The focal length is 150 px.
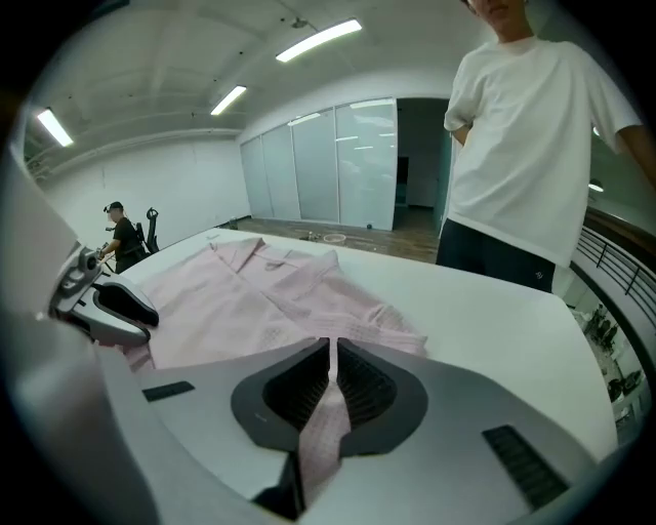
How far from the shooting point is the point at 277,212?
387.6 centimetres

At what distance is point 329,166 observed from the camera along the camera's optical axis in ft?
9.136

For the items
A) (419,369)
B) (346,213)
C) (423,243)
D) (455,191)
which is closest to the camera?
(419,369)

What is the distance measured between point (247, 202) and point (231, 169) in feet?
3.402

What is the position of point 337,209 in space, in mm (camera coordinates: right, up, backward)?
(152, 1134, -3169)

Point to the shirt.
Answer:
[256,297]

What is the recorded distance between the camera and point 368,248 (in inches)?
85.15

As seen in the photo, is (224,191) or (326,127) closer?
(326,127)

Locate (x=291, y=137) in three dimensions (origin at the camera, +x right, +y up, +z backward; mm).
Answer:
(-835, 2689, -2735)

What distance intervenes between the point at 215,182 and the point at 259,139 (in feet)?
4.983

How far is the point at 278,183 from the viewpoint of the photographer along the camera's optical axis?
11.235 ft

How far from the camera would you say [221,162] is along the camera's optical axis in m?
3.062

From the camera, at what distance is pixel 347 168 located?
2.671 metres

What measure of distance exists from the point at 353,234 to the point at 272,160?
2699 mm

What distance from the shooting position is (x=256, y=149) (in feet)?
10.386

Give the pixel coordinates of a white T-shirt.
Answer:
(532, 154)

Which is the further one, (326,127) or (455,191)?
(326,127)

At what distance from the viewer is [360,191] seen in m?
2.792

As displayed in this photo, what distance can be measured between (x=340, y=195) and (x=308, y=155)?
1116 millimetres
